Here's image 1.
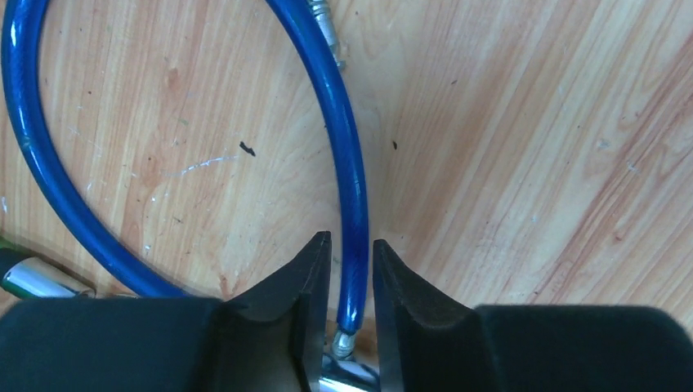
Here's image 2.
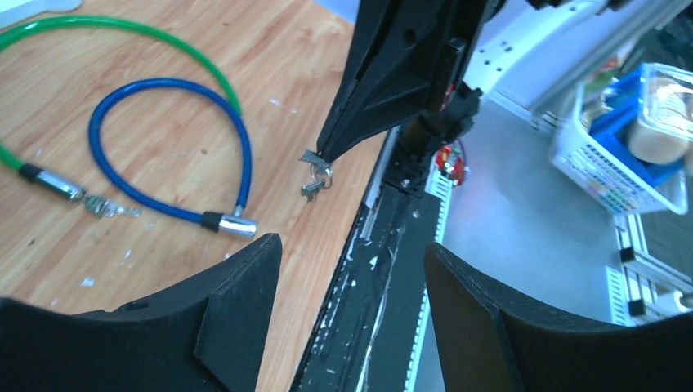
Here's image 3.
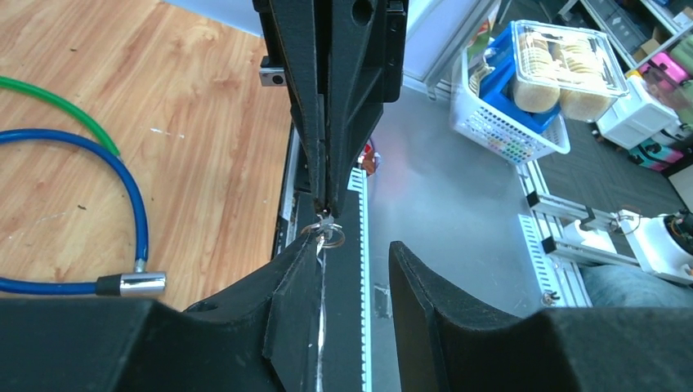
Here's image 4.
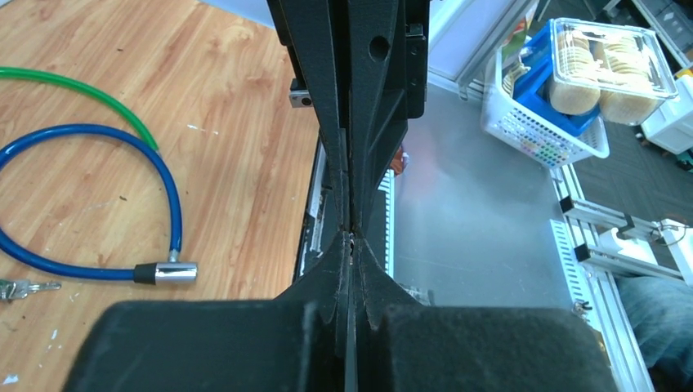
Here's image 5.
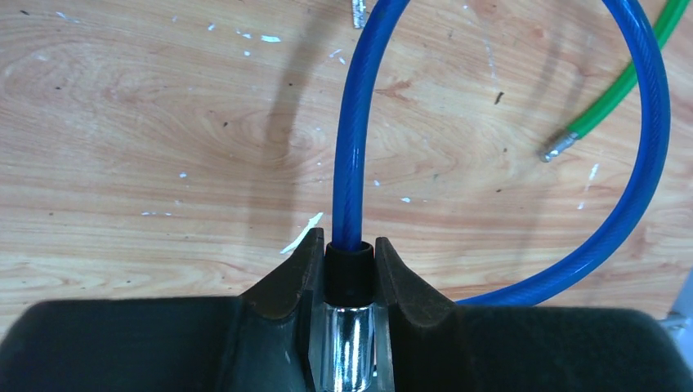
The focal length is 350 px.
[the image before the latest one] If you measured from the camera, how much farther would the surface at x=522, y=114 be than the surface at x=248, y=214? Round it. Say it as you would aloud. Twenty-two centimetres
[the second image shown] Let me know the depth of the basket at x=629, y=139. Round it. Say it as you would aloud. Sixty-six centimetres
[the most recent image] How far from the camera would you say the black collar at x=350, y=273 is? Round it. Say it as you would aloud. Twelve centimetres
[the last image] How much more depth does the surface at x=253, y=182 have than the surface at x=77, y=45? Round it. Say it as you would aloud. Five centimetres
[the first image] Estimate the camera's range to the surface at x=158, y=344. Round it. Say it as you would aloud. Four centimetres
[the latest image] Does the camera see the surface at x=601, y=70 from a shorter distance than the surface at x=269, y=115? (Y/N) N
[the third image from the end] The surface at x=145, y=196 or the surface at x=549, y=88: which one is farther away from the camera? The surface at x=549, y=88
